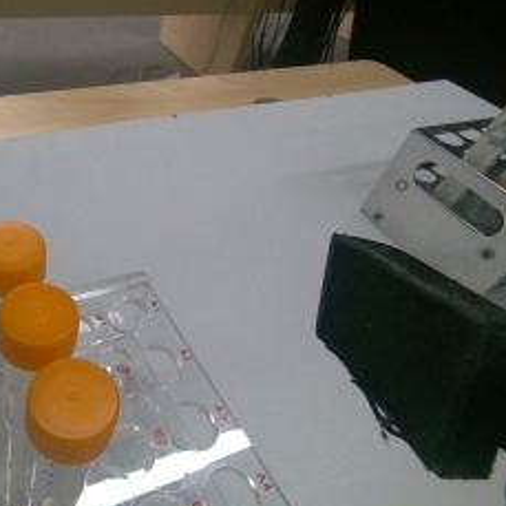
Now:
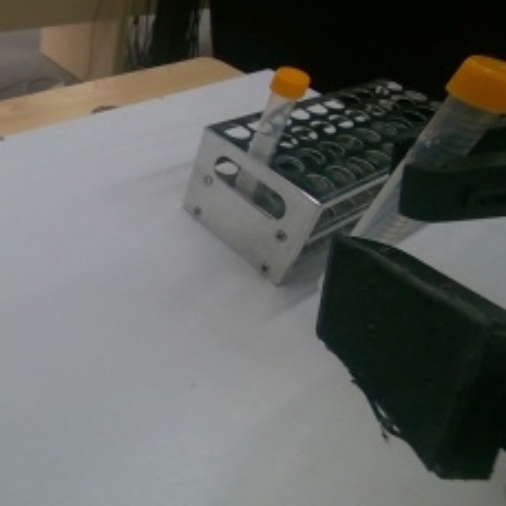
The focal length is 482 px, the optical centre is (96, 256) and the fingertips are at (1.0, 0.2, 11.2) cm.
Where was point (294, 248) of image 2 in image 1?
[505, 268]
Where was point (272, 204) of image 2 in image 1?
[483, 219]
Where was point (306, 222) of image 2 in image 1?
out of view
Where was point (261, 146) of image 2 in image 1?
[482, 156]
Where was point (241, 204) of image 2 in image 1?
[441, 215]
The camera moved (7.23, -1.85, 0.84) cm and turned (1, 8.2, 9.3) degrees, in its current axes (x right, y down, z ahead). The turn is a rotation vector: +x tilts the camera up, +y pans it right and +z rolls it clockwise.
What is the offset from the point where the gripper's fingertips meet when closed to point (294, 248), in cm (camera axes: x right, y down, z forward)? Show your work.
Same point in image 1: (505, 268)
Lens distortion: small
With the camera's turn undone = (505, 268) rotated by (-1, -8.2, -9.3) degrees = (396, 220)
Parallax in x = 396 − 294 = 102 px
Pixels from centre = 396 − 96 = 300 px
Depth = (focal length × move right − pixels from centre × move ahead) / parallax = (482 × 7.23 − 300 × 0.84) / 102 = (3484.86 − 252) / 102 = 3232.86 / 102 = 31.7 cm
Right of the camera = (x − centre x) × depth / focal length = (294 − 96) × 31.7 / 482 = 13.0 cm
Down from the camera = (y − centre y) × depth / focal length = (248 − 256) × 31.7 / 482 = -0.5 cm
Offset = (right, down, depth) − fingertips = (13.0, -0.5, 31.7) − (1.0, 0.2, 11.2) = (12.0, -0.7, 20.5) cm
If I closed now, would that point be between the fingertips? no
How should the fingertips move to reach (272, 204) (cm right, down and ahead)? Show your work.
Same point in image 1: (483, 219)
Lens distortion: small
With the camera's turn undone = (483, 219) rotated by (-1, -8.2, -9.3) degrees = (371, 180)
Parallax in x = 371 − 272 = 99 px
Pixels from centre = 371 − 96 = 275 px
Depth = (focal length × move right − pixels from centre × move ahead) / parallax = (482 × 7.23 − 275 × 0.84) / 99 = (3484.86 − 231) / 99 = 3253.86 / 99 = 32.9 cm
Right of the camera = (x − centre x) × depth / focal length = (272 − 96) × 32.9 / 482 = 12.0 cm
Down from the camera = (y − centre y) × depth / focal length = (204 − 256) × 32.9 / 482 = -3.5 cm
Offset = (right, down, depth) − fingertips = (12.0, -3.5, 32.9) − (1.0, 0.2, 11.2) = (11.0, -3.7, 21.7) cm
If I closed now, would that point be between the fingertips? no
